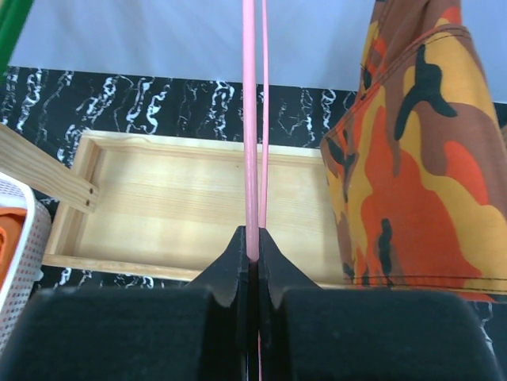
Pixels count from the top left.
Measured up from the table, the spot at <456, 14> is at 0.354 meters.
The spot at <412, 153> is 0.319 meters above the table.
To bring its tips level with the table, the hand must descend 0.384 meters.
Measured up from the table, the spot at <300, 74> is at 0.039 meters.
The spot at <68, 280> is 0.000 meters above the table.
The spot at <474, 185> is 0.350 meters above the table.
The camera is 0.531 meters above the table.
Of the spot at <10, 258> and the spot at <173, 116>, the spot at <10, 258> is higher.
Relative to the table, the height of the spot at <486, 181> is 0.352 meters.
